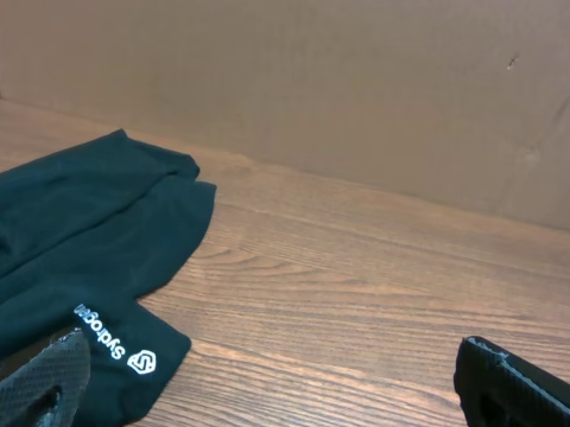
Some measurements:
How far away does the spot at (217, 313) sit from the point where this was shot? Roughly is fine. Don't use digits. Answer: thirty-two centimetres
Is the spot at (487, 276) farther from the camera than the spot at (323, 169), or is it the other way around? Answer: the spot at (323, 169)
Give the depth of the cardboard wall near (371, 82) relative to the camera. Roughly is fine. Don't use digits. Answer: fifty-four centimetres
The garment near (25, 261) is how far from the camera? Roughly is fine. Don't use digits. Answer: thirty centimetres
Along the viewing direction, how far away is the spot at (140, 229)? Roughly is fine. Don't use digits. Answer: thirty-eight centimetres
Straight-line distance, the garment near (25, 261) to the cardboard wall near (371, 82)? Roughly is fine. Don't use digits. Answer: forty-six centimetres
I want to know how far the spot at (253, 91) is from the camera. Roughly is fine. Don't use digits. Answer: fifty-six centimetres
